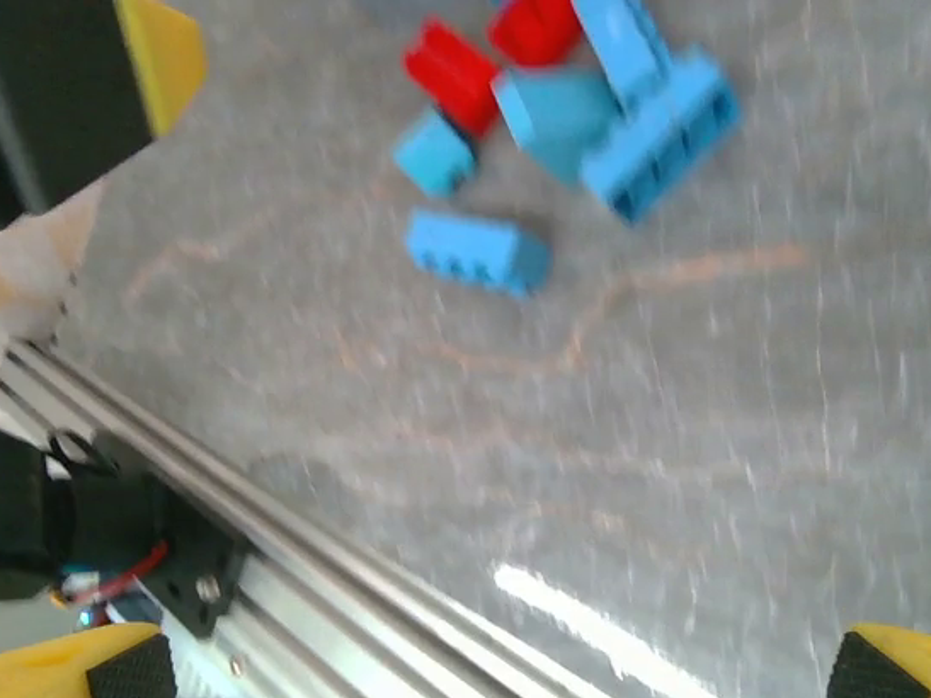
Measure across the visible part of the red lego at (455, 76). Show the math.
Actual span ≈ 3.2 cm
Edges: (436, 102), (477, 49)
Apparent span = √((477 − 436)² + (102 − 49)²) = 67 px
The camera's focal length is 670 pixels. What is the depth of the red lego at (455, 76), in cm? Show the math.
Distance from the camera = focal length × actual span ÷ apparent span = 670 × 3.2 ÷ 67 = 32.0 cm
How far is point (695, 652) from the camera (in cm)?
25.4
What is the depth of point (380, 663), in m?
0.339
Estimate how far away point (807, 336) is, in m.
0.248
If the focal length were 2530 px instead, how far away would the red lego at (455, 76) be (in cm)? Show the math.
Distance from the camera = focal length × actual span ÷ apparent span = 2530 × 3.2 ÷ 67 = 120.8 cm
